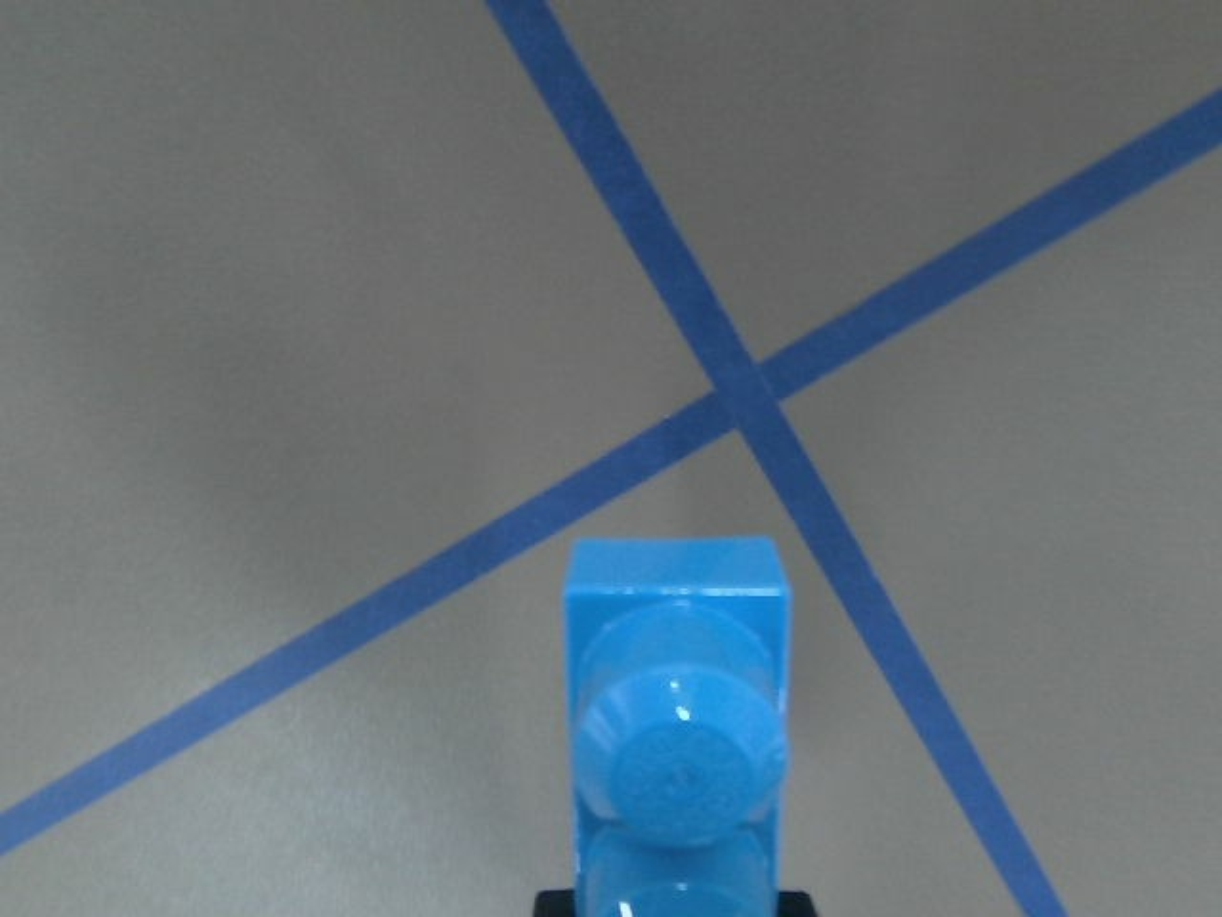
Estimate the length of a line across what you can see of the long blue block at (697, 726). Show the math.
Real span ≈ 3.1 cm
Endpoints: (569, 726), (787, 726)
Apparent span = 787 − 569 = 218 px
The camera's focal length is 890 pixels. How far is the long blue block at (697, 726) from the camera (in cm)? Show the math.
Distance from the camera = focal length × real span / apparent span = 890 × 3.1 / 218 = 12.7 cm
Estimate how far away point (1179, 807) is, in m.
0.224
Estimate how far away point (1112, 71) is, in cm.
17.6
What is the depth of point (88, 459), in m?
0.202
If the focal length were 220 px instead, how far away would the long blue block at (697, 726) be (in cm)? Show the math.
Distance from the camera = focal length × real span / apparent span = 220 × 3.1 / 218 = 3.1 cm
